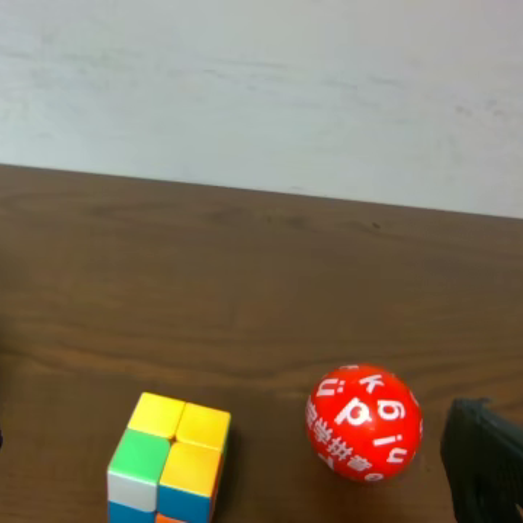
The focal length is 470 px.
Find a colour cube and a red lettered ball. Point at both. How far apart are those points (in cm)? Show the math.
Colour cube: pixel (167, 462), depth ≈ 21.6 cm
Red lettered ball: pixel (365, 426), depth ≈ 24.1 cm
Gap in the image plane ≈ 9.9 cm
Depth gap = 24.1 − 21.6 = 2.5 cm
Straight-line distance = √(gap in the image plane² + depth gap²) = √(9.9² + 2.5²) = 10.2 cm
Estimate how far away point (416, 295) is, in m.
0.443
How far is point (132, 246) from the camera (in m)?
0.469
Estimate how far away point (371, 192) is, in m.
0.612
